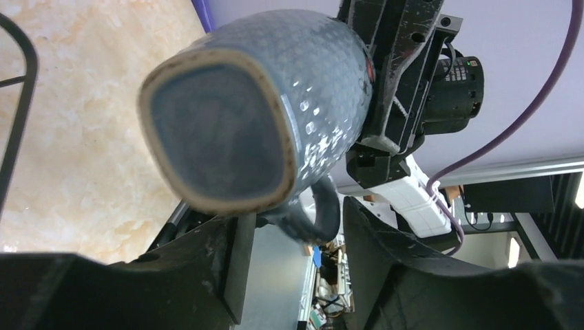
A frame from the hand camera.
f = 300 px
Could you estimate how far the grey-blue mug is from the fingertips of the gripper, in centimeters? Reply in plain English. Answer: 8.6 centimeters in a straight line.
